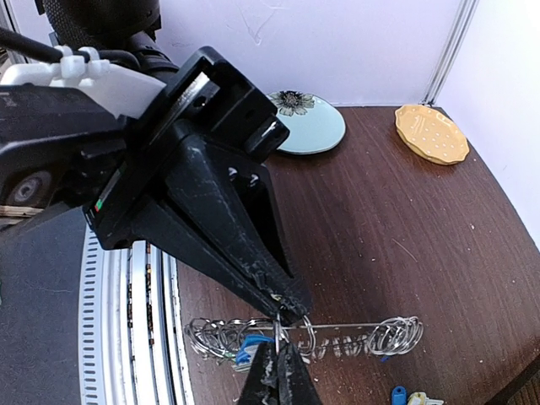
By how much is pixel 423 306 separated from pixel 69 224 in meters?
0.58

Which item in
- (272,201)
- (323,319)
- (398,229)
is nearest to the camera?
(272,201)

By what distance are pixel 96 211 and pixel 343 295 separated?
13.44 inches

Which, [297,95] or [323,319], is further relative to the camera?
[297,95]

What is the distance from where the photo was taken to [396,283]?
1.278ft

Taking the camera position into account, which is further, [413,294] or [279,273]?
[413,294]

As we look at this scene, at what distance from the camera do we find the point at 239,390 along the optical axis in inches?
11.61

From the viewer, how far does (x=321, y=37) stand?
54.8cm

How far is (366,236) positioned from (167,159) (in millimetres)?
389

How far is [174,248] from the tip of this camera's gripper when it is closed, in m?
0.06

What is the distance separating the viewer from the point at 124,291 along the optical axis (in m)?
0.35

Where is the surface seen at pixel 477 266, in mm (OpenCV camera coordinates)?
(358, 117, 408)

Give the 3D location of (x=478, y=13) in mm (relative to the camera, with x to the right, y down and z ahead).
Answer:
(502, -456, 472)

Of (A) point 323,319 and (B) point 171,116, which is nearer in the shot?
(B) point 171,116

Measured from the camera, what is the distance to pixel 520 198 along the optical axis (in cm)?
48.1

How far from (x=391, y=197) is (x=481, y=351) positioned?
312 millimetres

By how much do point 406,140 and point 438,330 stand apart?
0.38m

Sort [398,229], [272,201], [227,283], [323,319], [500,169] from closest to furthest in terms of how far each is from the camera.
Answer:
[227,283]
[272,201]
[323,319]
[398,229]
[500,169]

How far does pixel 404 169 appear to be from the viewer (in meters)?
0.53

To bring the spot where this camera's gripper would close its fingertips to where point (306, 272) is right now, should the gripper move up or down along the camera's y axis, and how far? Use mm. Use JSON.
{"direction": "down", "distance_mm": 47}

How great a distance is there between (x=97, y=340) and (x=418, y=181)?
605 mm

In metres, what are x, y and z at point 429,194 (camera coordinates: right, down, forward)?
(0.299, -0.010, 0.494)

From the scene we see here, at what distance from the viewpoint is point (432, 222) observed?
0.46 meters

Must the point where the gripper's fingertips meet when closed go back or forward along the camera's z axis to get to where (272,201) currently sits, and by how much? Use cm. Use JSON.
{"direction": "forward", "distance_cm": 4.7}

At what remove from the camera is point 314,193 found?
476 mm

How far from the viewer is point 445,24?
53.9 cm

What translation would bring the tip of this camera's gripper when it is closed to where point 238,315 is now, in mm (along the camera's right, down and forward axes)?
(-48, 95, 260)
